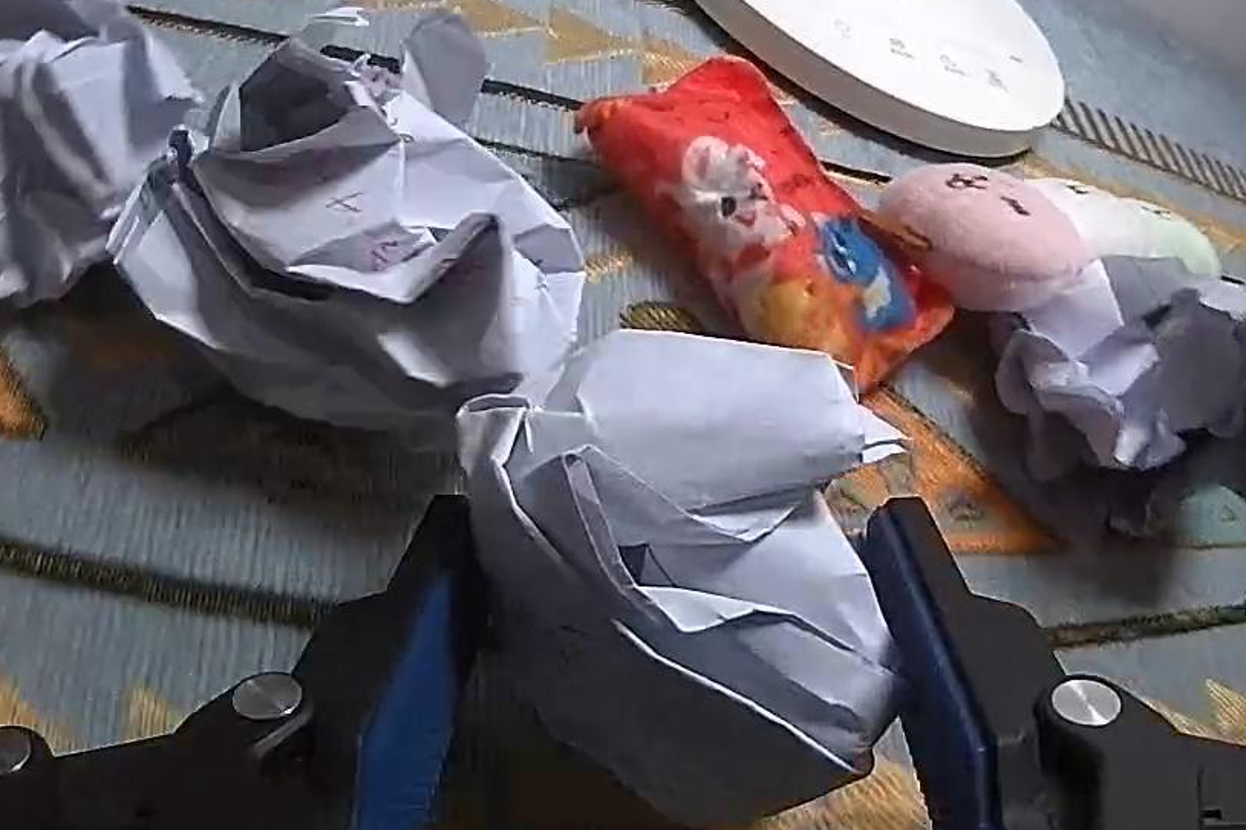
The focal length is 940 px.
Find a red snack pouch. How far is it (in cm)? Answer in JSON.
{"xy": [711, 156], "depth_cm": 18.1}
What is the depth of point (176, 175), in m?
0.12
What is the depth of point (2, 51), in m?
0.11
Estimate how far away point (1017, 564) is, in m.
0.18
